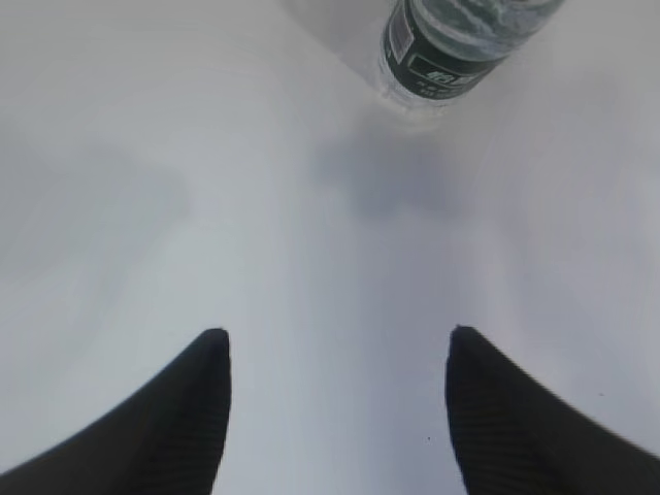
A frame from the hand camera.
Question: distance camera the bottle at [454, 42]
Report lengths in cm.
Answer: 20.1 cm

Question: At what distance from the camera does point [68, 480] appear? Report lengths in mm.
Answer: 64 mm

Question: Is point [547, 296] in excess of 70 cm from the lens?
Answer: nope

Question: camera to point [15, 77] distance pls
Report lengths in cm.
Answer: 26.6 cm

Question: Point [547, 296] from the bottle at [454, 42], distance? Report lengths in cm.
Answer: 16.0 cm

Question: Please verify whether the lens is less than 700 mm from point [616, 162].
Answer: yep

